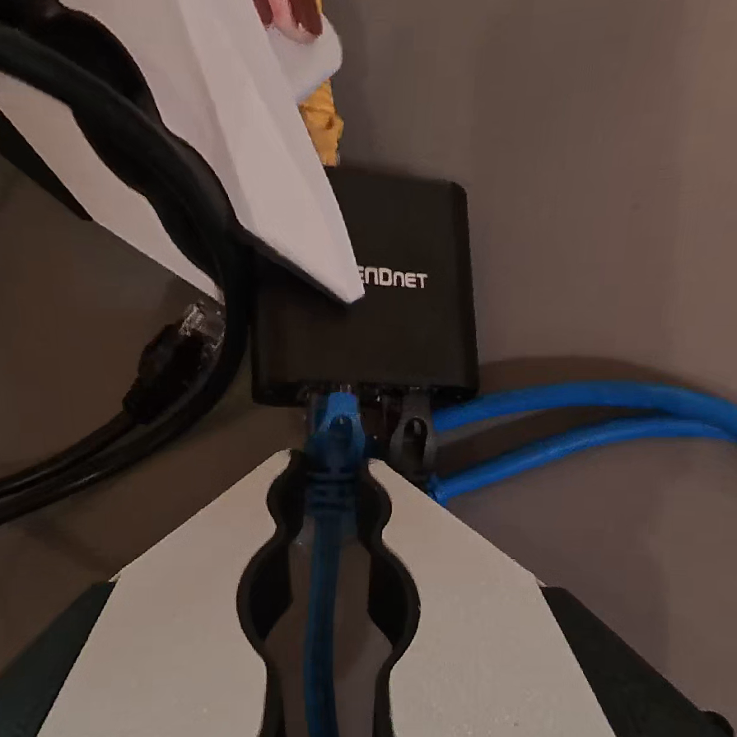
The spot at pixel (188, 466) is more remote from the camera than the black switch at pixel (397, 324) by 1.5 inches.
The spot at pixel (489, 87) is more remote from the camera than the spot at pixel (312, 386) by 2.0 inches.
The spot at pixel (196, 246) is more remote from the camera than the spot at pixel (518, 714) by 3.8 inches.
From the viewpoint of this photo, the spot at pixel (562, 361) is 6.8 inches away.
